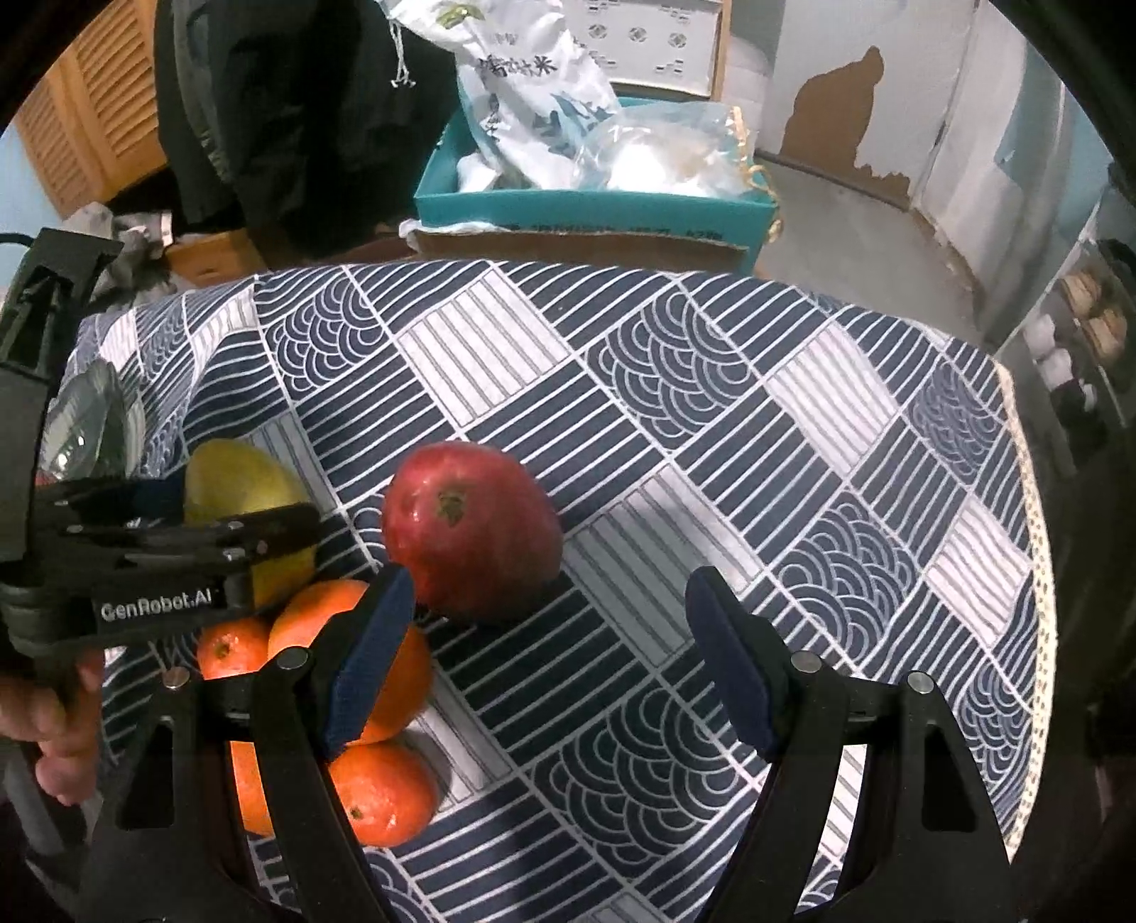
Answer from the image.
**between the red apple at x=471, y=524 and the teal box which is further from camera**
The teal box.

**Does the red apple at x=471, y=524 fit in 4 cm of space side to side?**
No.

